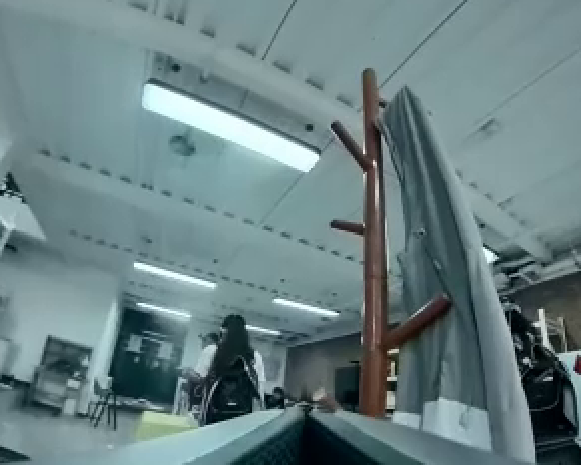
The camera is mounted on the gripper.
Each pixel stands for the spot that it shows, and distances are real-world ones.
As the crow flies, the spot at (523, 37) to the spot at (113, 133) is 322 cm.
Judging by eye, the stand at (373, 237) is 40 cm from the camera.
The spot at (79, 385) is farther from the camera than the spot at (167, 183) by 100 cm.
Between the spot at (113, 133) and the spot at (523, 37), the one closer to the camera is the spot at (523, 37).
